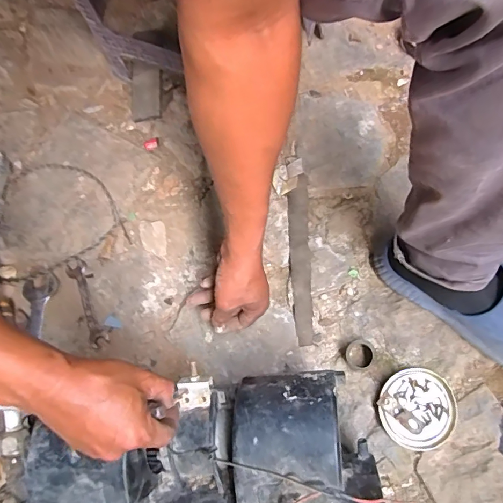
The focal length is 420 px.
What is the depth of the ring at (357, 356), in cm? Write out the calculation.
Edges: (343, 355), (375, 355)
Real span across the view: about 4.4 cm
Span in pixels = 375 - 343 = 32 px
Depth = focal length * real span / span in pixels = 420 * 4.4 / 32 = 57.8 cm
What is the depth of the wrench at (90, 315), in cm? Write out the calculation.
Edges: (73, 257), (103, 345)
Real span across the view: about 14.2 cm
Span in pixels = sqrt((103 - 73)^2 + (345 - 257)^2) = 93 px
Depth = focal length * real span / span in pixels = 420 * 14.2 / 93 = 64.1 cm
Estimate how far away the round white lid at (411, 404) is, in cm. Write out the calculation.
Edges: (415, 367), (415, 452)
Real span across the view: about 11.7 cm
Span in pixels = 452 - 367 = 85 px
Depth = focal length * real span / span in pixels = 420 * 11.7 / 85 = 57.8 cm
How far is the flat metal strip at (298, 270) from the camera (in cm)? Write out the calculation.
Edges: (296, 175), (303, 346)
Real span across the view: about 25.8 cm
Span in pixels = sqrt((303 - 296)^2 + (346 - 175)^2) = 171 px
Depth = focal length * real span / span in pixels = 420 * 25.8 / 171 = 63.4 cm
